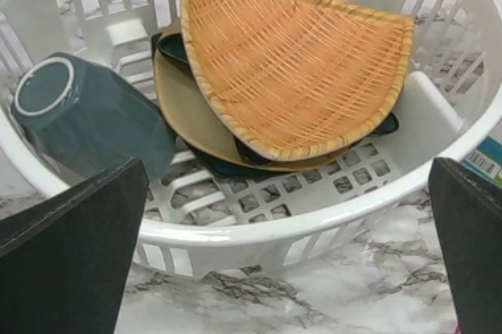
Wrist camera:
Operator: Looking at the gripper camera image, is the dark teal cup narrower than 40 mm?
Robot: No
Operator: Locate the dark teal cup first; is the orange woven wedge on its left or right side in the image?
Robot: right
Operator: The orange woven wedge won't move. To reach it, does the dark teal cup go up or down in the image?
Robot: up
